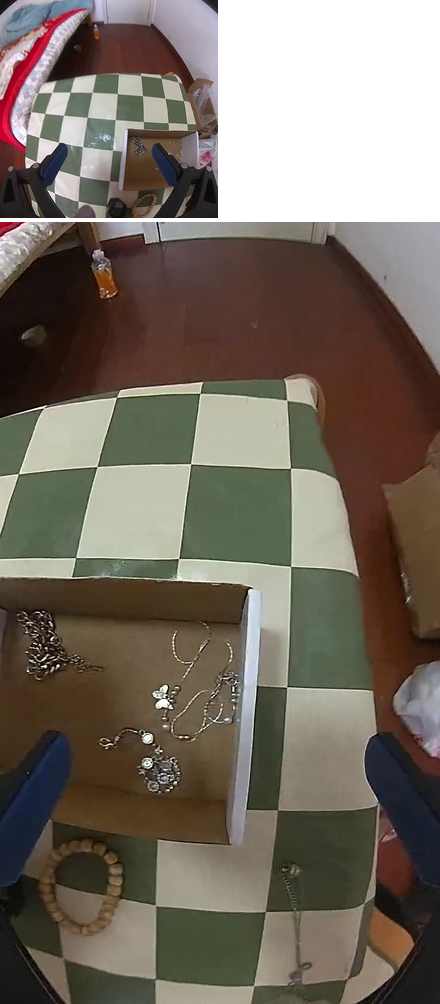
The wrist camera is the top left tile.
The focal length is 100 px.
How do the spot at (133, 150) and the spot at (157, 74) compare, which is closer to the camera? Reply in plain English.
Closer: the spot at (133, 150)
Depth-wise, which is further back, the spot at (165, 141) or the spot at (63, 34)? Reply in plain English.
The spot at (63, 34) is the farther one.
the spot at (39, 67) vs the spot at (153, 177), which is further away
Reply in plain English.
The spot at (39, 67), by depth.
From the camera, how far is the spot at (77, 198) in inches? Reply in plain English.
The camera is 7.2 in from the spot at (77, 198).
